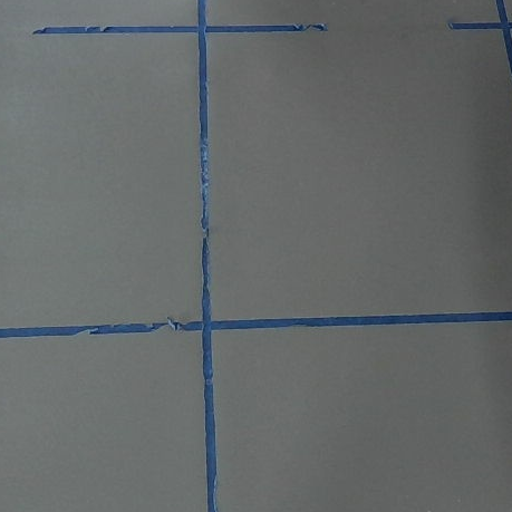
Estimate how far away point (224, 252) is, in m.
0.873
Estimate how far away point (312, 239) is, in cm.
88.0
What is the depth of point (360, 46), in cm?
100.0
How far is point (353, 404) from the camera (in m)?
0.809
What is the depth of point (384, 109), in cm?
96.3
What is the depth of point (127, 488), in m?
0.764
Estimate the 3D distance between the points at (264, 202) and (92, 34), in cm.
32.0
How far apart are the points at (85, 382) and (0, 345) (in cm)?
9.9
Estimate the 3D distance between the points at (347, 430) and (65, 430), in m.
0.287
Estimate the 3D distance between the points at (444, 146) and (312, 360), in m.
0.317
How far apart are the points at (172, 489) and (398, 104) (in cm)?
52.9
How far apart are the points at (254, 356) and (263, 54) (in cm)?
39.3
